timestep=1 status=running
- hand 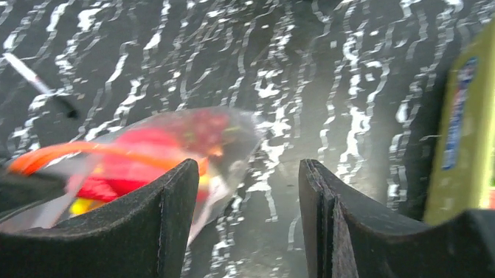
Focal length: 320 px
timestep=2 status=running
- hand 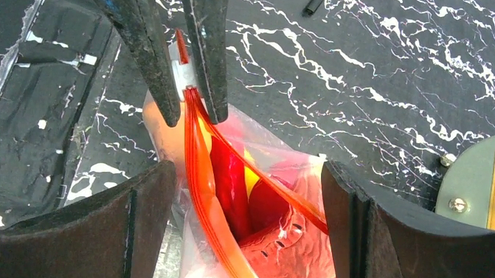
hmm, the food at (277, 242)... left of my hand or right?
Right, judging by the image.
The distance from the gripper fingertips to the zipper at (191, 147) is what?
The fingertips are 35 millimetres from the zipper at (191, 147).
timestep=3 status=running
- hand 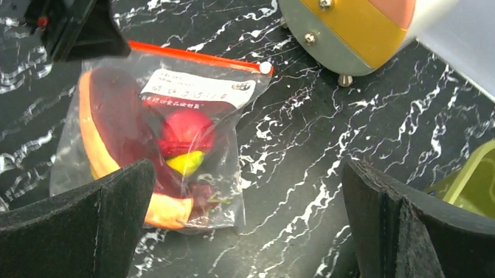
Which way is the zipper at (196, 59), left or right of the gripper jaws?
Looks like left.
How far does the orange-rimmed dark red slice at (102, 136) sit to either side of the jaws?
Approximately 182 millimetres to the left.
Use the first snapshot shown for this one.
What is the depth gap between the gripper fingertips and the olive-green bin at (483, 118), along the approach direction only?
82 millimetres ahead.
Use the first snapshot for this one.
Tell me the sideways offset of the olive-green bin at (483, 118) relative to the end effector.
Roughly 183 millimetres to the right for the olive-green bin at (483, 118).
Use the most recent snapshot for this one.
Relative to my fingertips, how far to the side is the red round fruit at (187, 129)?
Should be 84 millimetres to the left.
